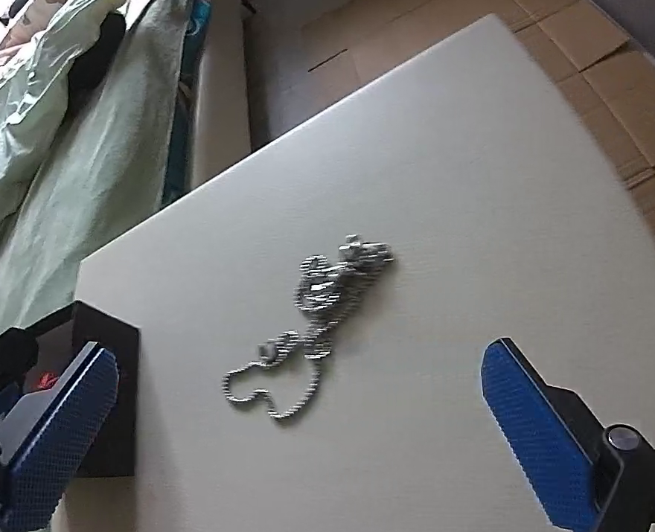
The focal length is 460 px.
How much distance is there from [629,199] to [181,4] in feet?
3.538

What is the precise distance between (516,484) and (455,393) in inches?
1.97

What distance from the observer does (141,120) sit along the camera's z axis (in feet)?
2.057

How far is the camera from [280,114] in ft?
3.708

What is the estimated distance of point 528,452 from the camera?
88mm

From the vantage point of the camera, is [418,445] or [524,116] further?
[524,116]

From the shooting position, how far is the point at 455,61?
263 millimetres

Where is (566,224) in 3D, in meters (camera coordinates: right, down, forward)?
(0.109, -0.016, 0.187)

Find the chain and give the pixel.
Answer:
[312,328]

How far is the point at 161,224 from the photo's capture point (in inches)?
14.77

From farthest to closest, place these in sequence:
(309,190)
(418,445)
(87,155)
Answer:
1. (87,155)
2. (309,190)
3. (418,445)

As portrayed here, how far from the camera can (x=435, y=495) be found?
17.3 cm

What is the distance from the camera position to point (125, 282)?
0.370 m

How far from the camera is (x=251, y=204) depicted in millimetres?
319

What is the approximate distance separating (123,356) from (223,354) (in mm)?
88

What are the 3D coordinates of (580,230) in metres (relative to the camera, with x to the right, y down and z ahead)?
(0.113, -0.013, 0.182)

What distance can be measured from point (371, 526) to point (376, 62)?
3.378 feet

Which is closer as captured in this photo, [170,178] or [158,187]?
[158,187]
